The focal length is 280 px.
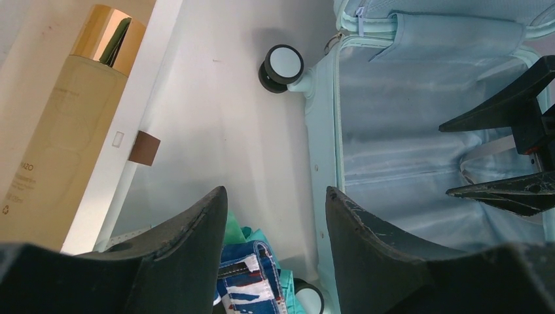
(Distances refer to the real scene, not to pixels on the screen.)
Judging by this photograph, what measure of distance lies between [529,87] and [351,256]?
0.306 m

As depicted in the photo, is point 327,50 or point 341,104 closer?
point 327,50

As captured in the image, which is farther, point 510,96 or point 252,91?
point 252,91

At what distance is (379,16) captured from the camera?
0.355m

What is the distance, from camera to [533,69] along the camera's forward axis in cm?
27.6

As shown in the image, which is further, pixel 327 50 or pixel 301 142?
pixel 301 142

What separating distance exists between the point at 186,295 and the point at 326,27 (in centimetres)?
47.4

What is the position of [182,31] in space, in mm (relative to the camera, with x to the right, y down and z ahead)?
(-134, -176, 387)

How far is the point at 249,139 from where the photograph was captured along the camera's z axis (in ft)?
1.358

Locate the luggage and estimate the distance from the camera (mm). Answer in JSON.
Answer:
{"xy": [406, 131], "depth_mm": 503}

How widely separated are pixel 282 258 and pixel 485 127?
321 mm

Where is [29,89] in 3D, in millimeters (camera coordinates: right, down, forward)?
(-178, -49, 199)

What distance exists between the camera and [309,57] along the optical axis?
1.485ft

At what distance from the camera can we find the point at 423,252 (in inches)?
2.51

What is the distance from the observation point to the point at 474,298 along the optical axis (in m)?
0.041

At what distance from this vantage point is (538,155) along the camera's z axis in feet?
0.957

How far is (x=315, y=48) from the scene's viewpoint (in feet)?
1.500

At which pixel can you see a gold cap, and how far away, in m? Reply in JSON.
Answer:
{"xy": [89, 33], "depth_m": 0.185}

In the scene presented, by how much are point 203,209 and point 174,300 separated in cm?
3.8
